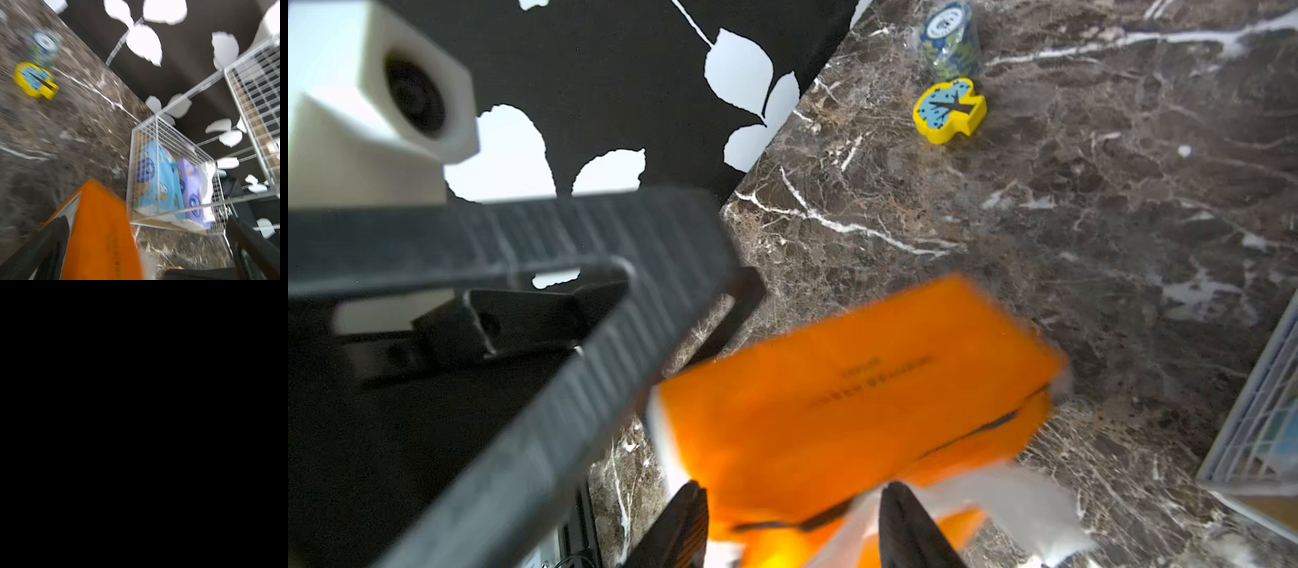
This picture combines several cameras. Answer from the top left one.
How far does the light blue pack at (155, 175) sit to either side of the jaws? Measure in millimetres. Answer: 10 millimetres to the right.
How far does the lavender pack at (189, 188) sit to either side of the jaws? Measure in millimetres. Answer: 88 millimetres to the right.
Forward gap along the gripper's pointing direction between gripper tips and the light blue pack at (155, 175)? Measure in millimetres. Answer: 171 millimetres.
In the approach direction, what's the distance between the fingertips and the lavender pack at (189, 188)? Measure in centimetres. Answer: 20.2 centimetres.
